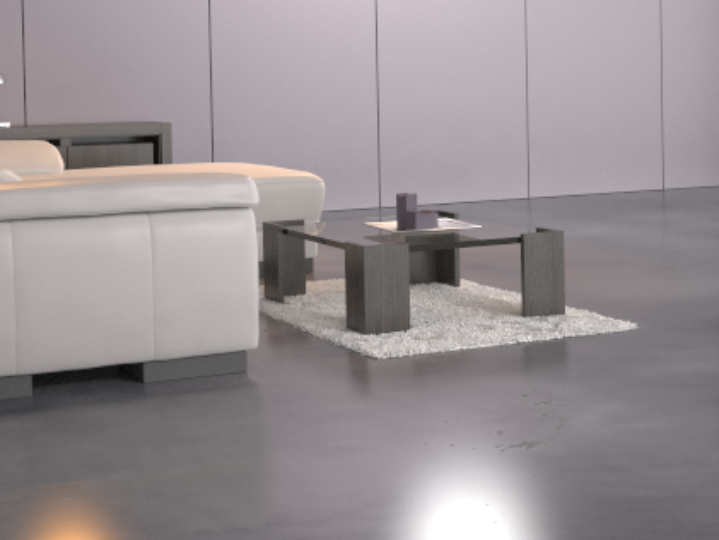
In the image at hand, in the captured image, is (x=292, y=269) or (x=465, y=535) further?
(x=292, y=269)

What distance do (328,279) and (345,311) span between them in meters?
0.91

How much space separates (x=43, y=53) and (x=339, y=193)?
1.84m

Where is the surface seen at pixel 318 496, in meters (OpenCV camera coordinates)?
(-0.07, 0.43, 2.97)

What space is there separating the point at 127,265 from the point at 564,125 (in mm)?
5707

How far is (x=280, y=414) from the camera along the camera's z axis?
12.0 ft

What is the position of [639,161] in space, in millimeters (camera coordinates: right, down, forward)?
(1790, -687, 9560)

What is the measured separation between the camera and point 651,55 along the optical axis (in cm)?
951

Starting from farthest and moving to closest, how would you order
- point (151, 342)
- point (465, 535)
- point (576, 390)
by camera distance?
point (151, 342) → point (576, 390) → point (465, 535)

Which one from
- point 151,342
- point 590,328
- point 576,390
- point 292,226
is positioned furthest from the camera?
point 292,226

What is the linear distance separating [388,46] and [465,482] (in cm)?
603

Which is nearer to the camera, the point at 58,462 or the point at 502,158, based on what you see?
the point at 58,462

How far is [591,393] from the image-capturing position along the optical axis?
3762 millimetres

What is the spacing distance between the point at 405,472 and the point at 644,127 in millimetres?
6796

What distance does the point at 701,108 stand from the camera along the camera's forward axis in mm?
9708

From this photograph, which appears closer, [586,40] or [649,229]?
[649,229]

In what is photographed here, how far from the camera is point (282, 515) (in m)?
2.86

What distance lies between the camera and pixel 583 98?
935 centimetres

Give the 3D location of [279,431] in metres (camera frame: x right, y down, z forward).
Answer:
(-0.18, 0.36, 3.50)

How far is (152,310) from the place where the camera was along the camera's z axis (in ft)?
13.2

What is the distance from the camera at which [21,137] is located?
764 cm

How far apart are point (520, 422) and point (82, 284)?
3.95 ft

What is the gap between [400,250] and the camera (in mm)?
4627
